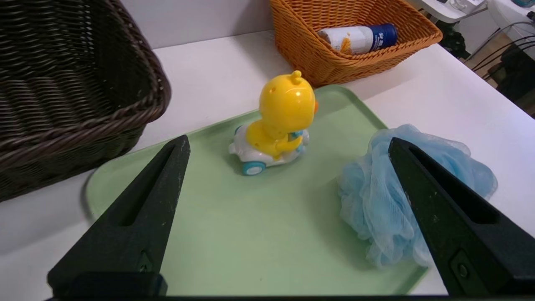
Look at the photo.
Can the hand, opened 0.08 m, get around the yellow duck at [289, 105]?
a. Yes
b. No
a.
